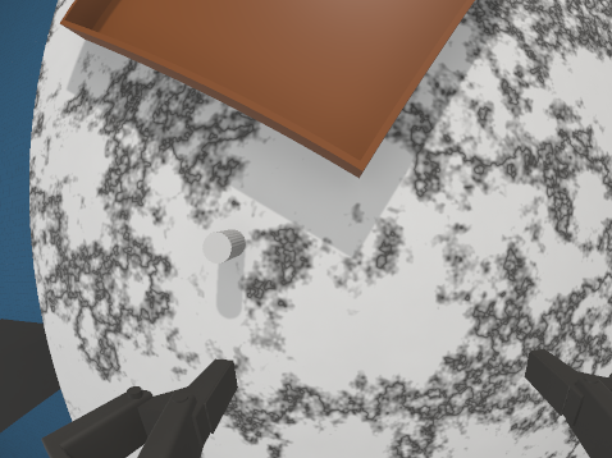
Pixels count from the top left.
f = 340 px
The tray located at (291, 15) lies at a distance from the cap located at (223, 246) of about 0.173 m.
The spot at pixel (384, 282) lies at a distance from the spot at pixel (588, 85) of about 0.246 m.
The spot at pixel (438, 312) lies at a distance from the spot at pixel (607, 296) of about 0.165 m.
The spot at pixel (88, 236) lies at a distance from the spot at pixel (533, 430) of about 0.426 m.
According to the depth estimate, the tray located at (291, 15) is 0.221 m from the camera.
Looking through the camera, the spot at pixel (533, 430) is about 0.218 m away.
